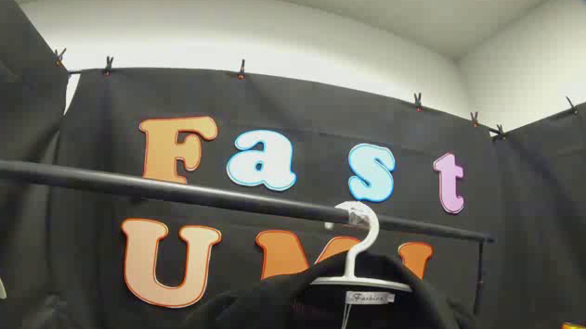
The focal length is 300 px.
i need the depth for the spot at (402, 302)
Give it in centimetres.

About 28.9 cm from the camera.

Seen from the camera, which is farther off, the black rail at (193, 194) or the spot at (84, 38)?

Looks like the spot at (84, 38).

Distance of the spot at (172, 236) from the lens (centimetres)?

About 84.0 cm.

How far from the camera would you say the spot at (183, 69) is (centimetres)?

Roughly 115.3 cm from the viewpoint.

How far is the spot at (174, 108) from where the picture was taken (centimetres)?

Roughly 105.3 cm from the viewpoint.

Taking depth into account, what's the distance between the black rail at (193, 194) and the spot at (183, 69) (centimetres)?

About 110.7 cm.

